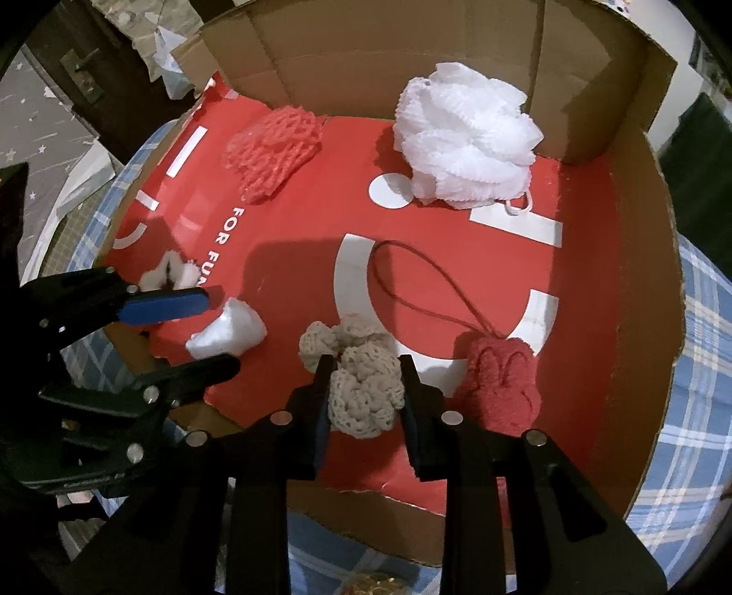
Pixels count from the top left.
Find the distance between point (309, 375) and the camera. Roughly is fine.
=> 15 cm
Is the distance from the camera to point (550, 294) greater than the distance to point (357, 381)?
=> yes
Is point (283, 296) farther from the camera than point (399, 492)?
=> yes
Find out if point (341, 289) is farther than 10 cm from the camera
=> yes
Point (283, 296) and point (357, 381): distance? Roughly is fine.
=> 9 cm
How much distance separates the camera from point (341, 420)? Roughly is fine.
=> 9 cm
